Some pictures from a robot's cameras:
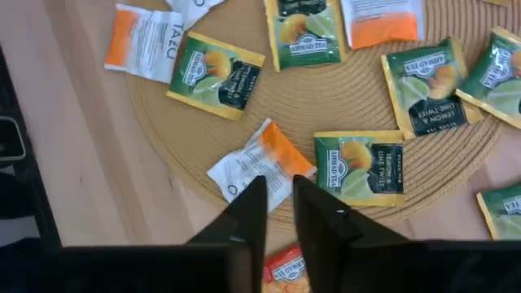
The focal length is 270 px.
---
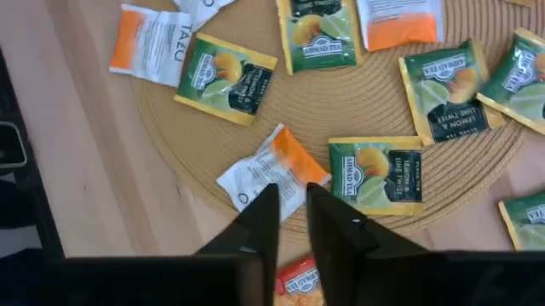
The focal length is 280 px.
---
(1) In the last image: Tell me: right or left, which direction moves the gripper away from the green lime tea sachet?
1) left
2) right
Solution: 1)
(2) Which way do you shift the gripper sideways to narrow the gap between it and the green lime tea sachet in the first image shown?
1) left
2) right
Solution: 2)
